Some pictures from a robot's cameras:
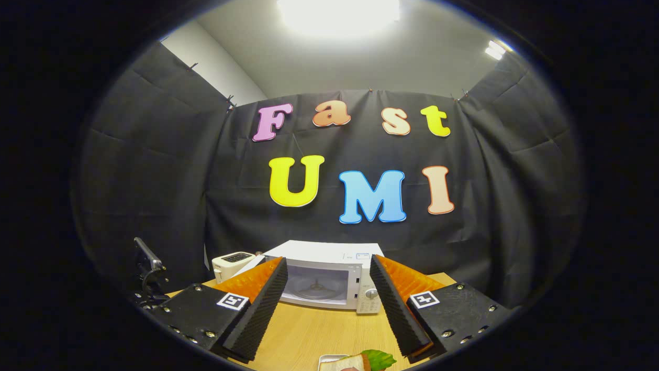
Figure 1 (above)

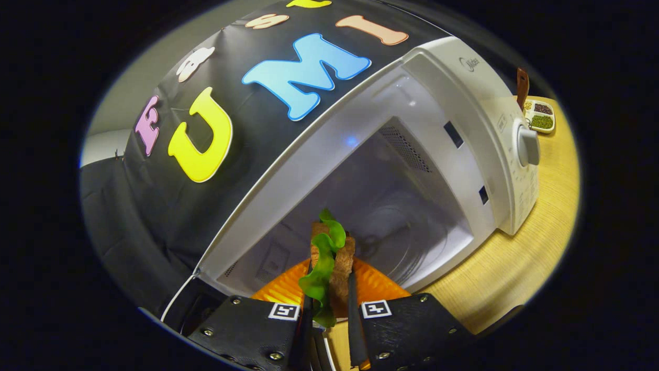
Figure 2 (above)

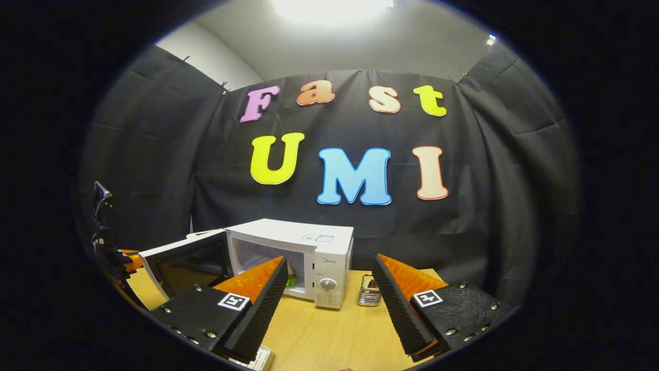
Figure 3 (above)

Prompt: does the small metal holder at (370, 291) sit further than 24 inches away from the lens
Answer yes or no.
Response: No.

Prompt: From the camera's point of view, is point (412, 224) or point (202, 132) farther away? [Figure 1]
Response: Point (202, 132).

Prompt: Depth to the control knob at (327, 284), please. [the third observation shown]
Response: I'd estimate 13.9 inches.

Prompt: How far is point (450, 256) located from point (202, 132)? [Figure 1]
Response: My estimate is 70.8 inches.

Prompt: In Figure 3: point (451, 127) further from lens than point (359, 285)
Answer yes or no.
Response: Yes.

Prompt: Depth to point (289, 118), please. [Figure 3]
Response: Its depth is about 34.2 inches.

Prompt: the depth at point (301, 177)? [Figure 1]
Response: That's 35.0 inches.

